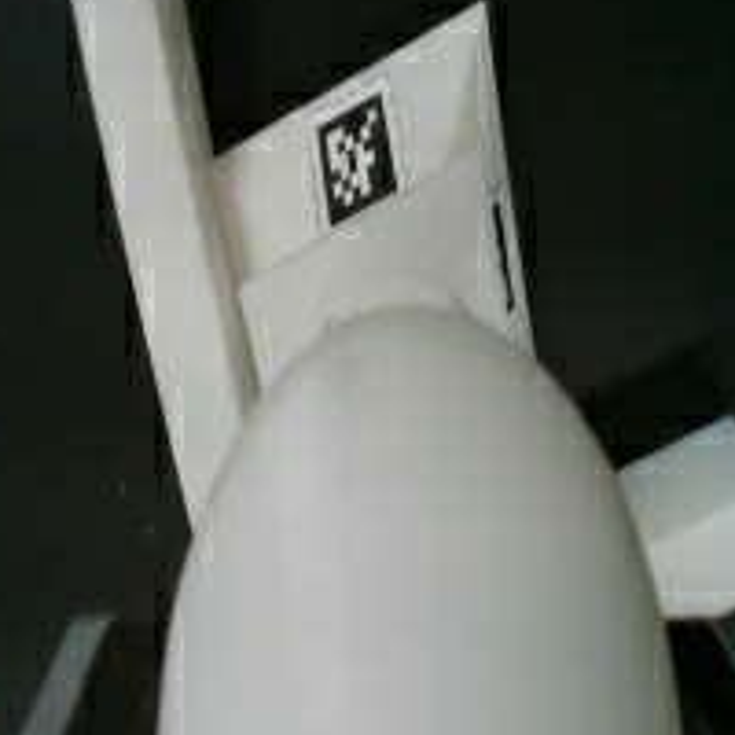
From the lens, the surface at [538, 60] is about 0.18 meters away.
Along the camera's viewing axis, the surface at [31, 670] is 0.21 meters out.
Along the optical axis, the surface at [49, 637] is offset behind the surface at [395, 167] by 0.03 meters.
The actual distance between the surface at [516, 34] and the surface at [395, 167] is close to 0.04 meters.
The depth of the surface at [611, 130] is 0.18 meters.
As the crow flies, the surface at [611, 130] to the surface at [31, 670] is 0.23 meters.
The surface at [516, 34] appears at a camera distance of 0.18 meters.
